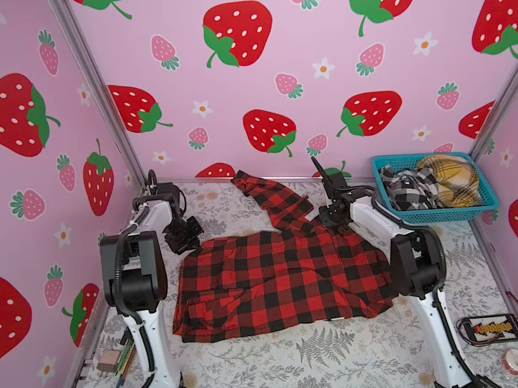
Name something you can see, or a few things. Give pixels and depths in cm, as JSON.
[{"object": "white black plaid shirt", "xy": [411, 189], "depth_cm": 106.3}, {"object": "teal plastic basket", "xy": [427, 185], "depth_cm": 110.2}]
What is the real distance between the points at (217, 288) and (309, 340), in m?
0.293
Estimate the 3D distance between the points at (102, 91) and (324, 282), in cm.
83.4
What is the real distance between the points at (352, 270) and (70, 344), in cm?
78.5
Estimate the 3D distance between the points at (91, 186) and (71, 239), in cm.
17.7
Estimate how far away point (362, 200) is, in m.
0.816
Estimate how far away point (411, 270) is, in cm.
66.4
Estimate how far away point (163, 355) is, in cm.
62.5
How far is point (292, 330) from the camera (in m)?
0.885
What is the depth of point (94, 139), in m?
0.990
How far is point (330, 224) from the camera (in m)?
1.014
